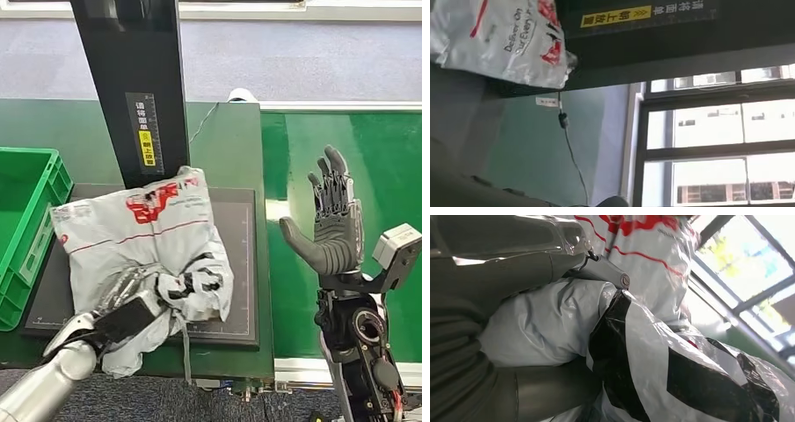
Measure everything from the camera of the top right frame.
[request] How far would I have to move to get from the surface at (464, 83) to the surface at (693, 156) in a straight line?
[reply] Roughly 236.5cm in a straight line.
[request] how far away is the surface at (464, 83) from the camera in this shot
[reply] The surface at (464, 83) sits about 37.9cm away.
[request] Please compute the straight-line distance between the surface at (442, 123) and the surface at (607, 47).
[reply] It's about 17.0cm.
